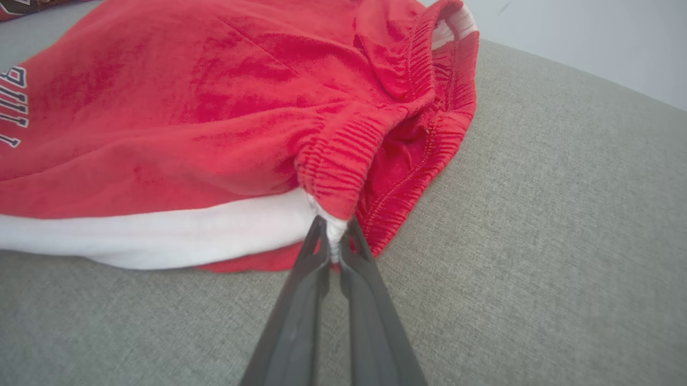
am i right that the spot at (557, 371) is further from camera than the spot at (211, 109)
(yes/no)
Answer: no
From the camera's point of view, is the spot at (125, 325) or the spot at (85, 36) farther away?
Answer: Of the spot at (85, 36) and the spot at (125, 325), the one sitting further away is the spot at (85, 36).
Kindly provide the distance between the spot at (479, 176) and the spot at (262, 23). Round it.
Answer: Straight-line distance, the spot at (479, 176) to the spot at (262, 23): 0.15m.
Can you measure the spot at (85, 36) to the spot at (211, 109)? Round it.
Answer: Taking depth into account, the spot at (85, 36) and the spot at (211, 109) are 0.08m apart.
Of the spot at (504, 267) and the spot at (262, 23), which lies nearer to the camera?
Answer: The nearer to the camera, of the spot at (504, 267) and the spot at (262, 23), is the spot at (504, 267).
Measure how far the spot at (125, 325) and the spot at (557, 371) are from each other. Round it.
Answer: Taking depth into account, the spot at (125, 325) and the spot at (557, 371) are 0.18m apart.
